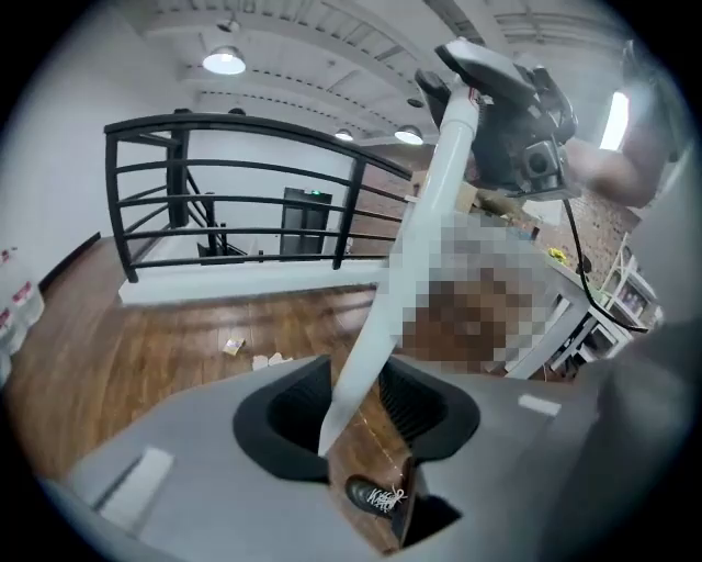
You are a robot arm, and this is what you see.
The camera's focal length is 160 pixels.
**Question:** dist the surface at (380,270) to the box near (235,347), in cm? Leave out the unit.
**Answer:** 124.5

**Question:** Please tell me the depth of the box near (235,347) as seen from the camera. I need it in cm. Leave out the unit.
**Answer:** 64.0

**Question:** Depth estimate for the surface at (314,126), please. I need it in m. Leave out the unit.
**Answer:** 4.395

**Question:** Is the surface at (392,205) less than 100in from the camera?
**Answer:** nope

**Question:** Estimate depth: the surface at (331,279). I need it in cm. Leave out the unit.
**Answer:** 127.2

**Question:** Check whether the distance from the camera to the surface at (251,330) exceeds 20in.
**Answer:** yep

